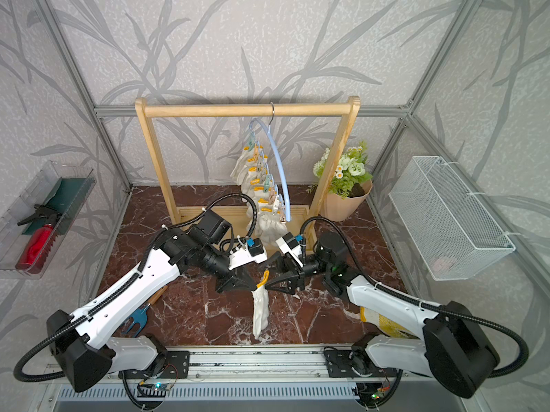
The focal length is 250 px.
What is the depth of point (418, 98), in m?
0.910
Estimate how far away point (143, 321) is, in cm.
82.6
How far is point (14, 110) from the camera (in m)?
0.648
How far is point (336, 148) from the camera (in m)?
0.694
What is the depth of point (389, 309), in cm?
51.6
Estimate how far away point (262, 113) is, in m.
0.618
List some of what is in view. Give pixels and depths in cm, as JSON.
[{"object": "green cloth in tray", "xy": [66, 195], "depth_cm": 76.7}, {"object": "red spray bottle", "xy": [39, 243], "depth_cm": 60.5}, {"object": "potted white flower plant", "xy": [351, 183], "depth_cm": 85.8}]
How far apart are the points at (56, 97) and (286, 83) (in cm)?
75.9
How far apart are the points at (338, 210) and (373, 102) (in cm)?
43.0
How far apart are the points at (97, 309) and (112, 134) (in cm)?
83.6
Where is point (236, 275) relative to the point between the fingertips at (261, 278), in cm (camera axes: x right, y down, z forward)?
-6.6, -3.6, -10.1
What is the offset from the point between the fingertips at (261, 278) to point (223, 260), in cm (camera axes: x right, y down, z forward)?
-9.7, -6.5, -7.7
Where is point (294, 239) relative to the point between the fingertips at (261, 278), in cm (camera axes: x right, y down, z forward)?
7.5, -11.1, -4.6
